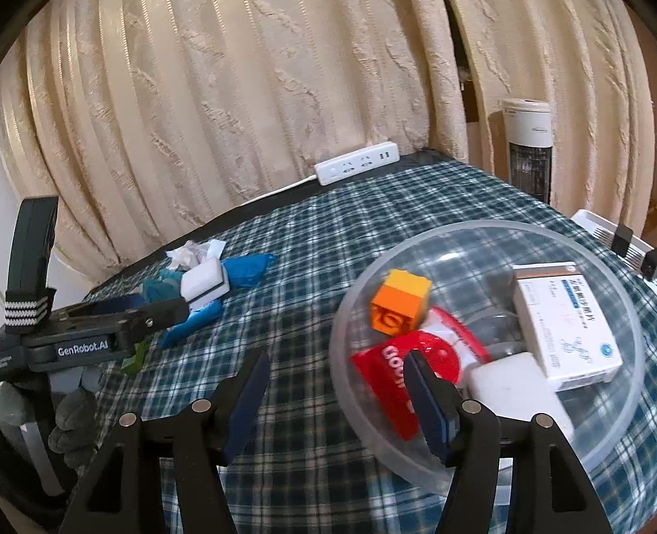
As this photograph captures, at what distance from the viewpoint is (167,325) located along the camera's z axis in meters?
0.150

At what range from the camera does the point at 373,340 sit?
19.5 centimetres

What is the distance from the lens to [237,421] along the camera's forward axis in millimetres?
71

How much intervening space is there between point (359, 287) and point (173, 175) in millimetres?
550

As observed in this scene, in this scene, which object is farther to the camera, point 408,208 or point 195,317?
point 408,208

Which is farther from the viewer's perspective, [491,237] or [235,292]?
[235,292]

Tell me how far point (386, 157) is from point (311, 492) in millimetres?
578

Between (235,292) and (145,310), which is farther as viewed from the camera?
(235,292)

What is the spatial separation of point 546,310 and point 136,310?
0.845 feet

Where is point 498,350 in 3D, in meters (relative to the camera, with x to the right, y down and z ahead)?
(0.109, 0.052, 0.141)

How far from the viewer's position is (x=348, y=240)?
328mm

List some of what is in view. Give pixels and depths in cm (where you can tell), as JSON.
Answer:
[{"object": "bowl", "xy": [595, 462]}, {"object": "cube", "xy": [400, 308], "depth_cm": 17.1}]

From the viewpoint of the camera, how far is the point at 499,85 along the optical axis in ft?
1.413

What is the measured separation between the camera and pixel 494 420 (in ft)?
0.196

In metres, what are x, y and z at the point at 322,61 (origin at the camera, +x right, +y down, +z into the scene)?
(-0.015, -0.418, 0.424)

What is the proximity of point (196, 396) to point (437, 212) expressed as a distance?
0.336 metres

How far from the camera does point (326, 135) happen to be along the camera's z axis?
525 millimetres

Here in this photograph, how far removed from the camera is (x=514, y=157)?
1.516 ft
